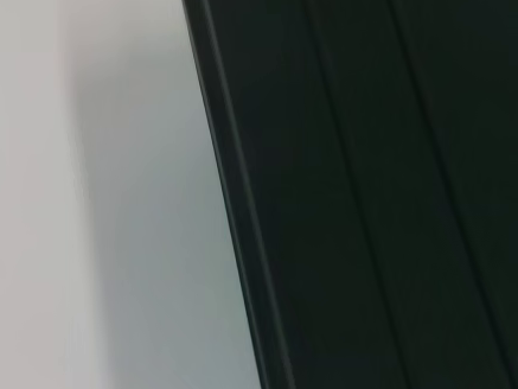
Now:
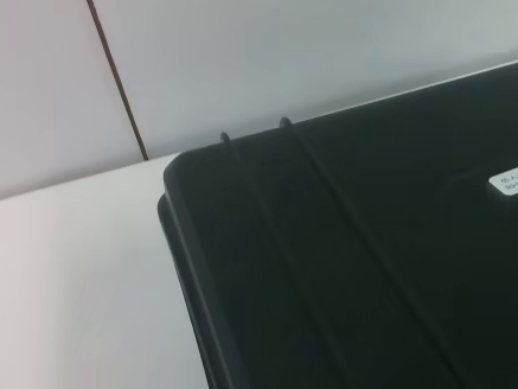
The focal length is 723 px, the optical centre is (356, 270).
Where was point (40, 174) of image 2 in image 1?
out of view
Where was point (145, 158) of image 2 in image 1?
out of view
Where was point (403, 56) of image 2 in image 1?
out of view
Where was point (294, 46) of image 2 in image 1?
out of view
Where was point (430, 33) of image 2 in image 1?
out of view
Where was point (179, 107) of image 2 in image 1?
out of view
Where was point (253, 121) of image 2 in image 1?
out of view
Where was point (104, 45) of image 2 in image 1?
out of view
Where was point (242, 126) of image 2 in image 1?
out of view
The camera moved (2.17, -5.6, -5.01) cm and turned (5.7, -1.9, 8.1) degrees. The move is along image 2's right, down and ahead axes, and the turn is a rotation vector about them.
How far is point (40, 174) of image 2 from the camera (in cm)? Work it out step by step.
Same point in image 1: out of view, so can't triangulate
Depth by eye ≈ 40.6 cm
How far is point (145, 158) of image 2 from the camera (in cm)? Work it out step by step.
Same point in image 1: out of view, so can't triangulate
Depth by eye ≈ 43.4 cm
